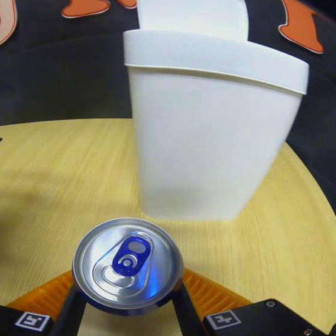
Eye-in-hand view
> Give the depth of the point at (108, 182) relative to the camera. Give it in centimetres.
27.3 cm
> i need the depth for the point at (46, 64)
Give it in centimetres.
39.0 cm
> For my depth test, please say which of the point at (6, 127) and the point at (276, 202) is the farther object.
The point at (6, 127)
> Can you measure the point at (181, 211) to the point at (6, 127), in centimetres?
58.0 cm
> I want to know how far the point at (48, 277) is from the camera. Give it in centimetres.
14.2 cm
